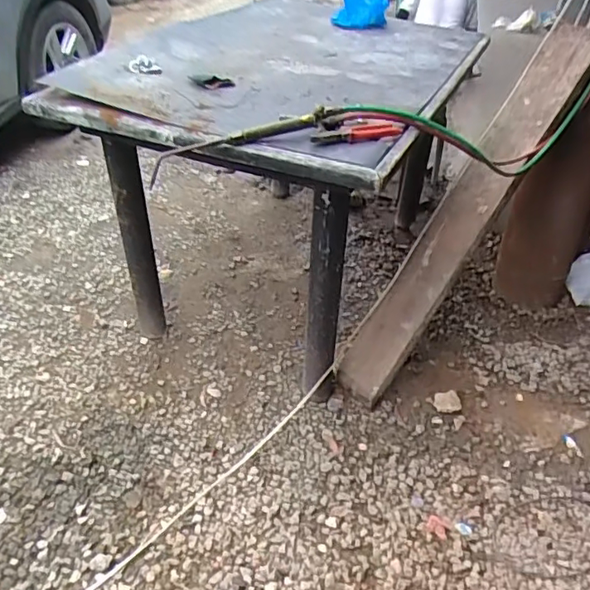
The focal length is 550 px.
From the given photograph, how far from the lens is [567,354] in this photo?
186.7 cm

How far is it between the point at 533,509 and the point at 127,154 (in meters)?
1.367

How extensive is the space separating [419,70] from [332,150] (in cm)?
69.2

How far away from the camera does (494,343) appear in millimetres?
1888

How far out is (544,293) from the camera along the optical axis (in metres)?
2.019

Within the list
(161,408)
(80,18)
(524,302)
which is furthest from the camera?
(80,18)

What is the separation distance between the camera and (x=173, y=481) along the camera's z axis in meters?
1.425

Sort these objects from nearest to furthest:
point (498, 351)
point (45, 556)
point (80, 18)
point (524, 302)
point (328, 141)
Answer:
point (328, 141), point (45, 556), point (498, 351), point (524, 302), point (80, 18)

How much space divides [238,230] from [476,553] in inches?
57.18

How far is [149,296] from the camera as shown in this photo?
5.584 feet

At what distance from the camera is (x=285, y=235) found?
224.4cm

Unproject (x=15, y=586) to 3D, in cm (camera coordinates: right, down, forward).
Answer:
(-61.7, 64.2, 121.9)

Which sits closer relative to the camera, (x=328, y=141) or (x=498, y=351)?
(x=328, y=141)

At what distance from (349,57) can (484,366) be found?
3.434ft

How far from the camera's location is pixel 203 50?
149.9 cm

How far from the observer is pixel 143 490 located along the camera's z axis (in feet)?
4.607

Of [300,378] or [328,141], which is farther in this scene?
[300,378]

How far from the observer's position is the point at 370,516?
54.20 inches

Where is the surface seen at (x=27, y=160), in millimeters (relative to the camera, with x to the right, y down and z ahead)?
(-1216, -613, 2516)

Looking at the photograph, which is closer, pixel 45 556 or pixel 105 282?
pixel 45 556

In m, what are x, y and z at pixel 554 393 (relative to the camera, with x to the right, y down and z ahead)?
(0.814, 0.308, 1.734)

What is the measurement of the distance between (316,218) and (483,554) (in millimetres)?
885

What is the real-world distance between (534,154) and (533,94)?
217 millimetres
